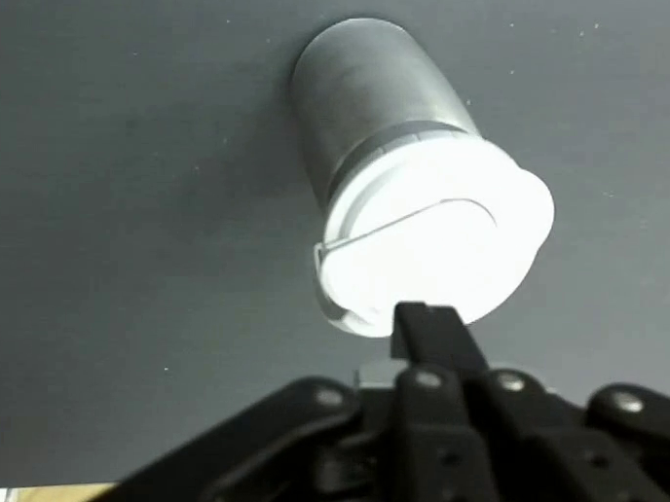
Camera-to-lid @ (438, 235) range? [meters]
around 0.286 m
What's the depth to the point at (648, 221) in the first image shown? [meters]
around 0.581 m
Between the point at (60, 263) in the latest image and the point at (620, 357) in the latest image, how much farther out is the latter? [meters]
around 0.106 m
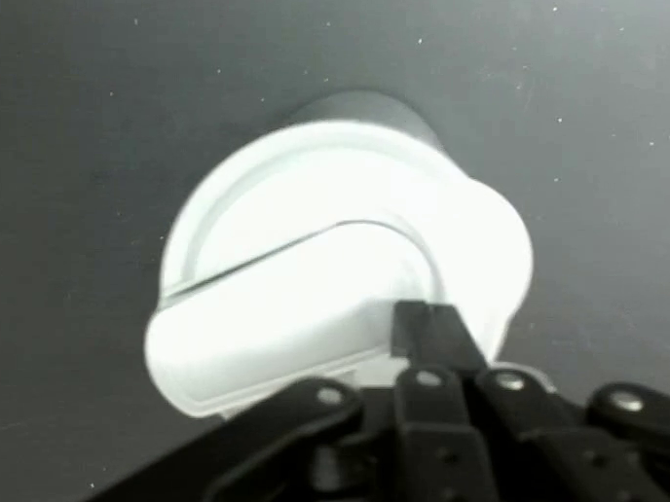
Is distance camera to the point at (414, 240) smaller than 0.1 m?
no
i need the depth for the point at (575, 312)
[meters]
around 0.421 m
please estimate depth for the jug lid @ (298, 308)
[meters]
around 0.178 m
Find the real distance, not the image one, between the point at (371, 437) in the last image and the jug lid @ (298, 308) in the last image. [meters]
around 0.061 m
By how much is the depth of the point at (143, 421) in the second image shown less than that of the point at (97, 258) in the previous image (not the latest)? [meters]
0.080 m
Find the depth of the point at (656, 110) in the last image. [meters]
around 0.390 m
